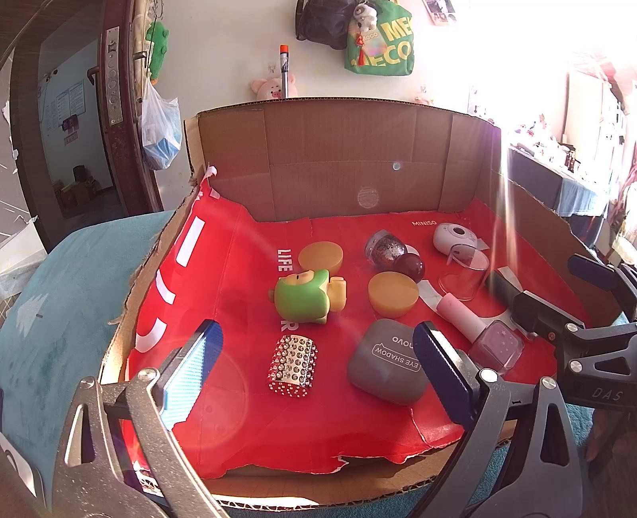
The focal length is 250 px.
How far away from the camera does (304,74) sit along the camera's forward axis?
87.3cm

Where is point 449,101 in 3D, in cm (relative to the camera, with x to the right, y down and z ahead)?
(73.1, -83.6, 100.6)

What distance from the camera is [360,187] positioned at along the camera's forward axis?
0.882 feet

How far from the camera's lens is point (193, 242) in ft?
0.60

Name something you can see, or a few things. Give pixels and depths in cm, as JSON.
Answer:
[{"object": "cardboard box", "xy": [346, 159], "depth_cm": 24.7}, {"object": "grey eye-shadow case", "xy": [388, 367], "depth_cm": 11.9}]

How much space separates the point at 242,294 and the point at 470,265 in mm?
180

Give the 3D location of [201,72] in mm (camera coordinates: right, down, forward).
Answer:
(-512, -813, 787)

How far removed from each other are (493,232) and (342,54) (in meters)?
1.04

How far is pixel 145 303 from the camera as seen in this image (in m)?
0.11

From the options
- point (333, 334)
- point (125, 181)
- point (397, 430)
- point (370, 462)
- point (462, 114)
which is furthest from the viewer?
point (125, 181)

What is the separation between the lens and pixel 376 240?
0.20 metres

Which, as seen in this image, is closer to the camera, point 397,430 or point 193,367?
point 193,367

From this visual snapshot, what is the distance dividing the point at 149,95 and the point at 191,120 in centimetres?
59.7

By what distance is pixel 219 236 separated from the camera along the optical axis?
0.678 feet

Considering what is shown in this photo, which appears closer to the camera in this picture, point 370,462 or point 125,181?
point 370,462

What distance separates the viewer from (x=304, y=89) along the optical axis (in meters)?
0.92

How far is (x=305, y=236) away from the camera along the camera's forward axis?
25.5cm

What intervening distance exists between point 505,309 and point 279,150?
0.26m
